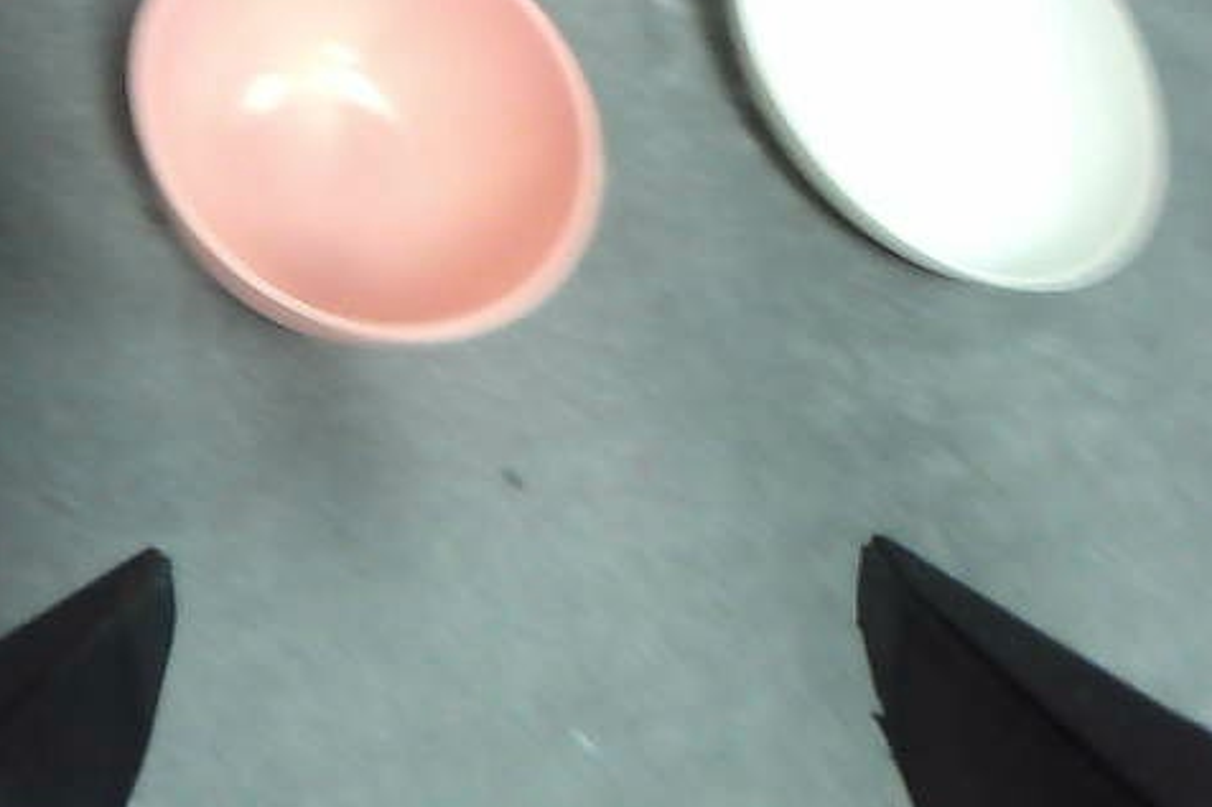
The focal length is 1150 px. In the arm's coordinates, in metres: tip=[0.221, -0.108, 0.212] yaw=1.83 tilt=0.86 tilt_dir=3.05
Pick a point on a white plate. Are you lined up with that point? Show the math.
White plate: at (940, 44)
Going straight down, the gripper lands at: (238, 728)
Gap right in the image ≈ 0.255 m
Gap up in the image ≈ 0.266 m
Image right, in the arm's axes = (cos(yaw), sin(yaw)) = (cos(1.83), sin(1.83)) = (-0.256, 0.967)
Image up, in the arm's axes = (-sin(yaw), cos(yaw)) = (-0.967, -0.256)
Move = gap right × image right + gap up × image up = 0.255 × (-0.256, 0.967) + 0.266 × (-0.967, -0.256) = (-0.323, 0.178) m
Target = tip + move = (0.221, -0.108) + (-0.323, 0.178) = (-0.102, 0.070) m
Distance to move = √((-0.323)² + 0.178²) = 0.369 m
Lined up (within 0.02 m)? 0.369 ≥ 0.02, so no
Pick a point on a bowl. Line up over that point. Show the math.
Bowl: at (367, 133)
Going straight down, the gripper lands at: (238, 728)
Gap right in the image ≈ 0.019 m
Gap up in the image ≈ 0.166 m
Image right, in the arm's axes = (cos(yaw), sin(yaw)) = (cos(1.83), sin(1.83)) = (-0.256, 0.967)
Image up, in the arm's axes = (-sin(yaw), cos(yaw)) = (-0.967, -0.256)
Move = gap right × image right + gap up × image up = 0.019 × (-0.256, 0.967) + 0.166 × (-0.967, -0.256) = (-0.165, -0.024) m
Target = tip + move = (0.221, -0.108) + (-0.165, -0.024) = (0.056, -0.132) m
Distance to move = √((-0.165)² + (-0.024)²) = 0.167 m
Lined up before the move (within 0.02 m)? 0.167 ≥ 0.02, so no
